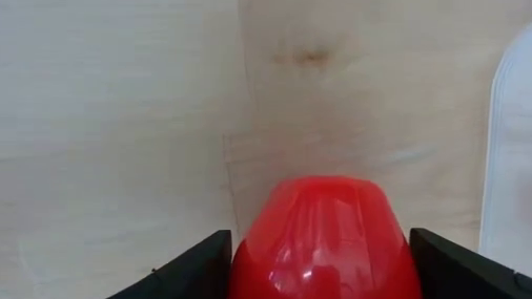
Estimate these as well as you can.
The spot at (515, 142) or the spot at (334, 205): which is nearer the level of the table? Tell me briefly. It's the spot at (515, 142).
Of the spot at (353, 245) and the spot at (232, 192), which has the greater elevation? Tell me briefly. The spot at (353, 245) is higher.
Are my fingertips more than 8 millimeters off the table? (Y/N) Y
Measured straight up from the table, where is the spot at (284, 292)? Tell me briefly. Its height is 49 millimeters.
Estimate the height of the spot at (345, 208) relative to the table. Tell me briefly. It's 39 millimeters up.
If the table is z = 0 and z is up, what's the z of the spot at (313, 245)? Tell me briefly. It's 45 millimeters up.
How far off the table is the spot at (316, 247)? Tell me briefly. It's 45 millimeters up.
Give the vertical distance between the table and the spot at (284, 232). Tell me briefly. Its height is 41 millimeters.
